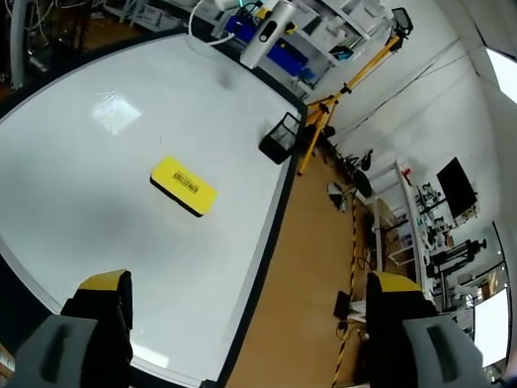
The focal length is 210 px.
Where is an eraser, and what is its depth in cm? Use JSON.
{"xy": [183, 187], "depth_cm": 31.5}
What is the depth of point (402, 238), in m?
2.846
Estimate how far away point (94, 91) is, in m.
0.321
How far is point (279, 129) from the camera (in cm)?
46.4
